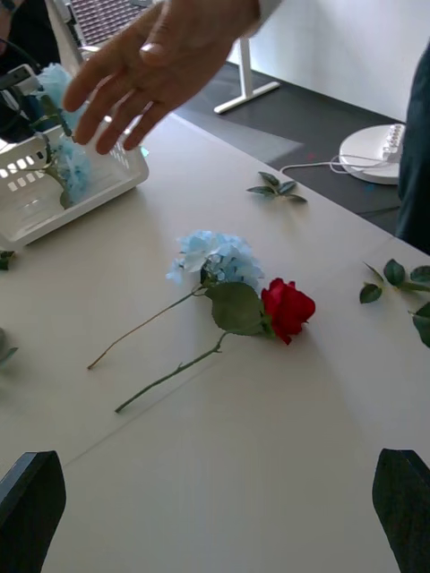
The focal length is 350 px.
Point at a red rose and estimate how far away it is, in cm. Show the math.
Pixel: (287, 309)
Opposite edges: (266, 289), (301, 324)
Apparent size = sqrt((301 - 266)**2 + (324 - 289)**2) = 49 px
True size ~ 6.9 cm
Depth = focal length * true size / apparent size = 350 * 6.9 / 49 = 49.3 cm
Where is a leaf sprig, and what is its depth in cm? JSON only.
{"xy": [417, 279], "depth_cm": 54.1}
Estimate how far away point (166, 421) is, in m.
0.48
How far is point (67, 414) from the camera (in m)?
0.51
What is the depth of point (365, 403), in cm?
44.5
